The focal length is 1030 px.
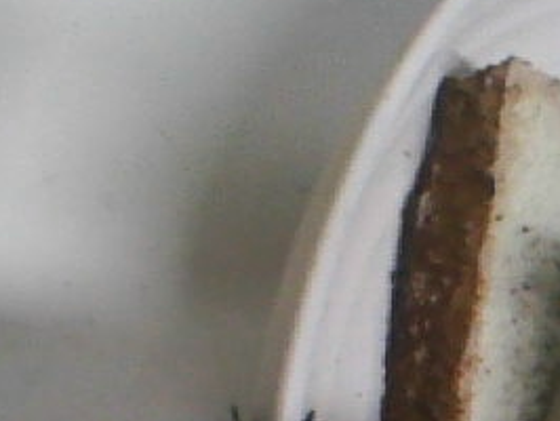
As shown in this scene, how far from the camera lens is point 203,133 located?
0.196 m

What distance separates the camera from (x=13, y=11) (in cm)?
17.3

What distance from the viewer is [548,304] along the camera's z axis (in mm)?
159

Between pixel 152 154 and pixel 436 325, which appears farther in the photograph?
pixel 152 154

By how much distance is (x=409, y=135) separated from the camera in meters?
0.160

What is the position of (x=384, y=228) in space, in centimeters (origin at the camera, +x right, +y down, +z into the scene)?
(1.6, 0.3, 16.0)

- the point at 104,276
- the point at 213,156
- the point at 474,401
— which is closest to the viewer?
the point at 474,401

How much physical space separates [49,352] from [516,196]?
0.078 m

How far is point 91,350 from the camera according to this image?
17.1 cm

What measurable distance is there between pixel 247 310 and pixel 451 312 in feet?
0.173

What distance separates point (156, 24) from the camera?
19.3 cm

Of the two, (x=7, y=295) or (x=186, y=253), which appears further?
(x=186, y=253)

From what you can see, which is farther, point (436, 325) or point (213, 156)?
point (213, 156)

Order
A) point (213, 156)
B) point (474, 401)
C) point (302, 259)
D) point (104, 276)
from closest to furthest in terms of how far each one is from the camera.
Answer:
point (302, 259) → point (474, 401) → point (104, 276) → point (213, 156)

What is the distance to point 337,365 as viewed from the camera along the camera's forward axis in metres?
0.153

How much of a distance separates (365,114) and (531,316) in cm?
4.8

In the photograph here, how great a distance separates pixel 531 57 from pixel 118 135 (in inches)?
2.94

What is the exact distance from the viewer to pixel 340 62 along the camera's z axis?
0.226 meters

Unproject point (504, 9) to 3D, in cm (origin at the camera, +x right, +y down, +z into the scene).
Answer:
(3.7, -3.3, 17.5)

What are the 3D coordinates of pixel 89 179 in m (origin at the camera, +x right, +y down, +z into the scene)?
(-0.033, -0.005, 0.177)

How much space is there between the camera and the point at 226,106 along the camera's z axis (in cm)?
20.1

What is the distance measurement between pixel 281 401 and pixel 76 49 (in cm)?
8.7
